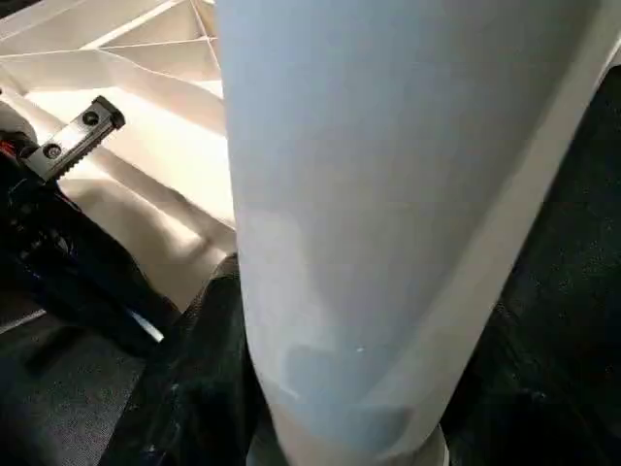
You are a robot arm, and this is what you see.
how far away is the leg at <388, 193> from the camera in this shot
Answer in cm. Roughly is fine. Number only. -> 5
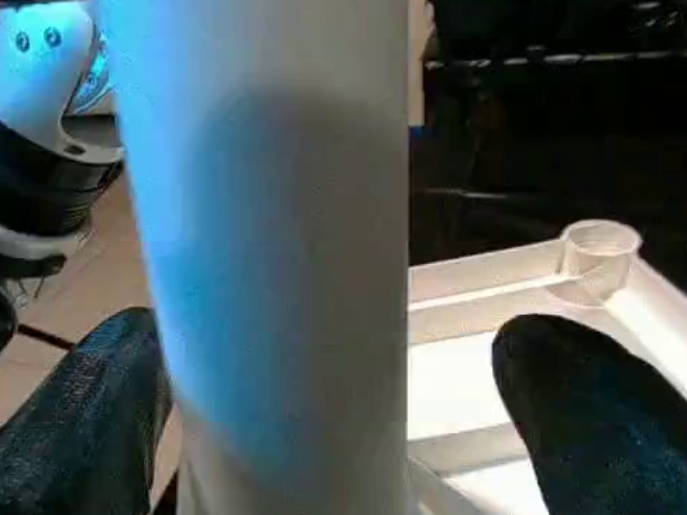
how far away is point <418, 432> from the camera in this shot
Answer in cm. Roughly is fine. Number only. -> 34
